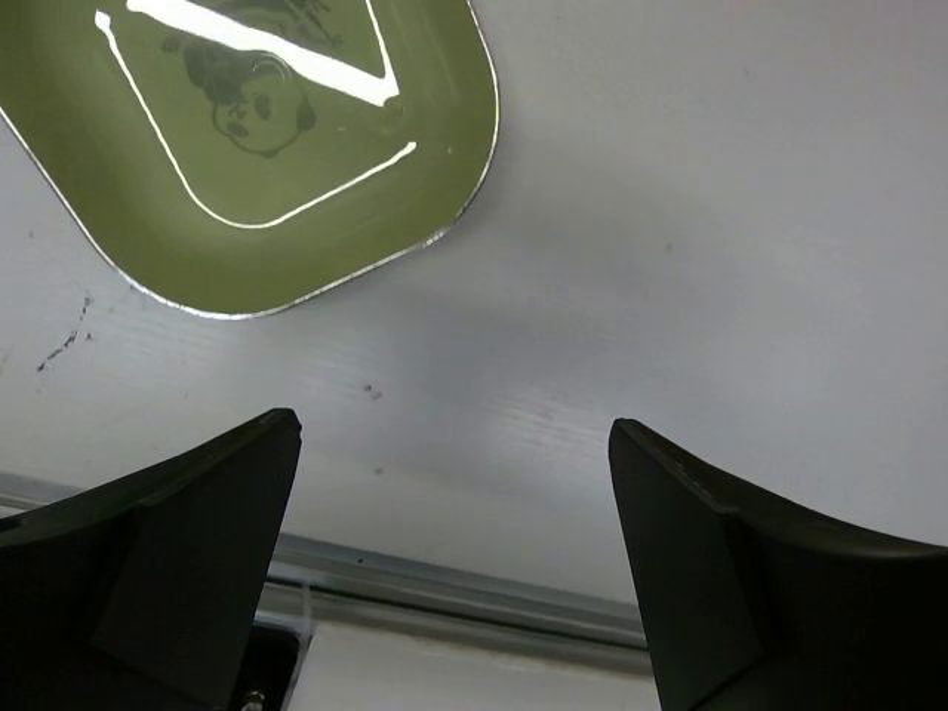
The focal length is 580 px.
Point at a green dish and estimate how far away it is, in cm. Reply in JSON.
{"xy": [248, 151], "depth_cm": 21.2}
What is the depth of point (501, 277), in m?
0.243
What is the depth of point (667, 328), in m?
0.261
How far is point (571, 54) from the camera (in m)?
0.217
